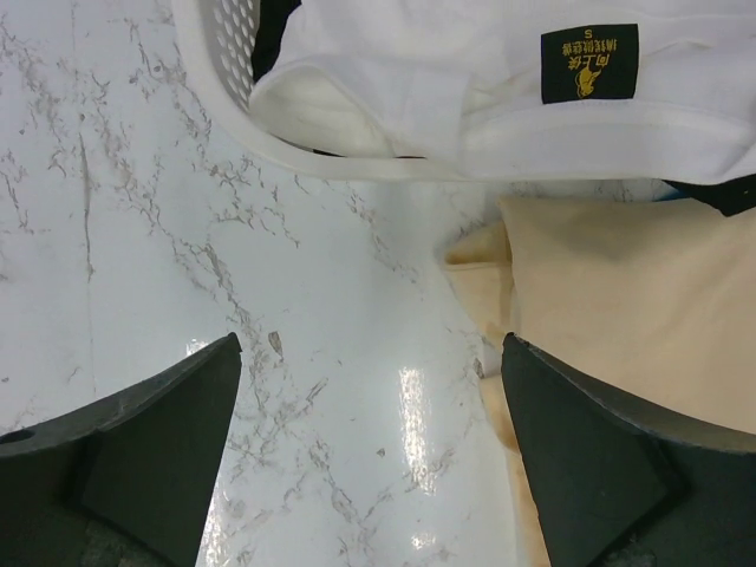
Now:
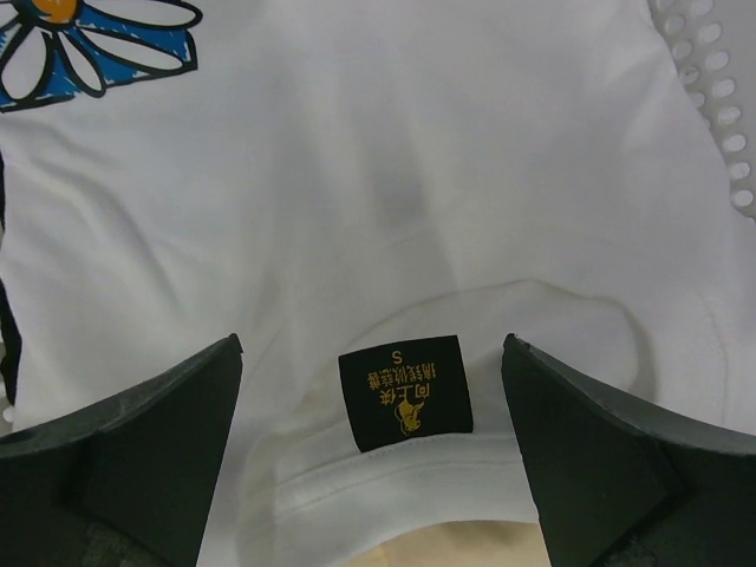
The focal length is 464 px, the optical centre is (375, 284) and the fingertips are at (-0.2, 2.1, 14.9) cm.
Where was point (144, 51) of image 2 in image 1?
out of view
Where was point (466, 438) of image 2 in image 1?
[626, 103]
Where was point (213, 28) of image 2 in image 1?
out of view
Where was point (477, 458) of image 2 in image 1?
[633, 121]
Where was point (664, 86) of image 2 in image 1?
out of view
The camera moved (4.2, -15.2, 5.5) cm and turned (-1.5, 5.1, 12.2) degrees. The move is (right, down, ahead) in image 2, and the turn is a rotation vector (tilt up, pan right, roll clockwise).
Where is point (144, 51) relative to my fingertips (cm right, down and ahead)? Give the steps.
Same point in image 1: out of view, so can't triangulate
Depth ~ 16.9 cm
Right of the camera = (x - centre x) * depth / focal length = (144 - 375) * 16.9 / 464 = -8.4 cm
Down from the camera = (y - centre y) * depth / focal length = (51 - 284) * 16.9 / 464 = -8.5 cm
Offset = (right, down, depth) - fingertips = (-8.4, -8.5, 16.9) - (-0.2, 2.1, 14.9) = (-8.2, -10.6, 2.0) cm
Between the fingers? no
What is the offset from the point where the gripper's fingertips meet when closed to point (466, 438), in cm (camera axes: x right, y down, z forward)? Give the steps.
Same point in image 1: (626, 103)
Lens distortion: small
Without the rotation = (626, 103) rotated by (1.5, -5.1, -12.2) degrees = (535, 53)
Disparity in y = 53 - 438 = -385 px
Pixels from centre = 53 - 284 = -231 px
Depth = (focal length * move down - pixels from centre * move ahead) / disparity = (464 * (-15.2) - (-231) * 5.5) / (-385) = (-7052.8 - (-1270.5)) / (-385) = -5782.3 / (-385) = 15.0 cm
Right of the camera = (x - centre x) * depth / focal length = (466 - 375) * 15.0 / 464 = 2.9 cm
Down from the camera = (y - centre y) * depth / focal length = (438 - 284) * 15.0 / 464 = 5.0 cm
Offset = (right, down, depth) - fingertips = (2.9, 5.0, 15.0) - (-0.2, 2.1, 14.9) = (3.1, 2.9, 0.1) cm
Between the fingers? no
